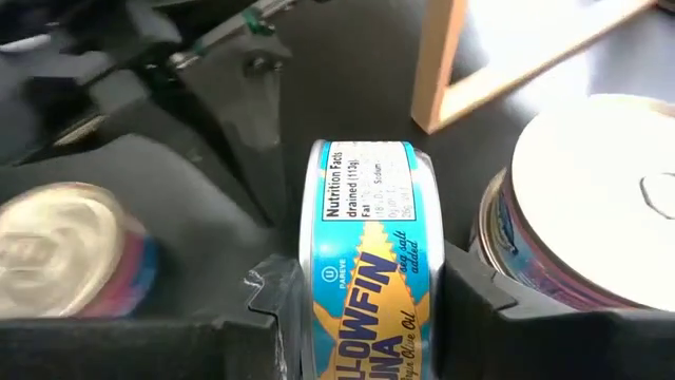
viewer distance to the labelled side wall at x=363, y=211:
8 cm
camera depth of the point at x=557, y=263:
11 cm
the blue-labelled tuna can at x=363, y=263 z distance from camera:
8 cm
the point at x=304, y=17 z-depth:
35 cm
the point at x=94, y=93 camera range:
13 cm
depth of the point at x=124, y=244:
18 cm
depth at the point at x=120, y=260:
18 cm
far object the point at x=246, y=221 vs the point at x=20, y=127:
the point at x=246, y=221
